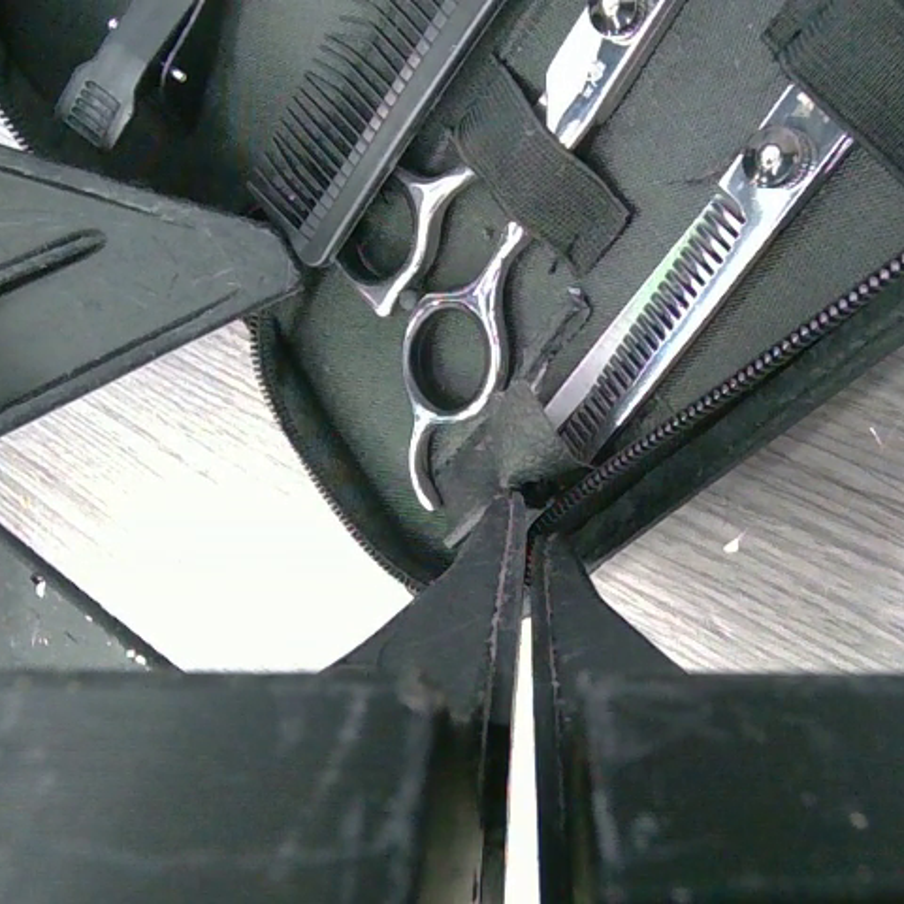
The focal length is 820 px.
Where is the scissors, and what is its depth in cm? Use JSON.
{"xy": [611, 38], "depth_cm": 13.3}
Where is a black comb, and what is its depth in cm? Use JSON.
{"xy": [385, 64], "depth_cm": 15.4}
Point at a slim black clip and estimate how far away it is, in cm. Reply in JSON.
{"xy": [140, 57], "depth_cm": 17.6}
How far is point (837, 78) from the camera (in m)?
0.119
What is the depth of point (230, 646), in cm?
24.2
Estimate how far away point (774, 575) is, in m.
0.149
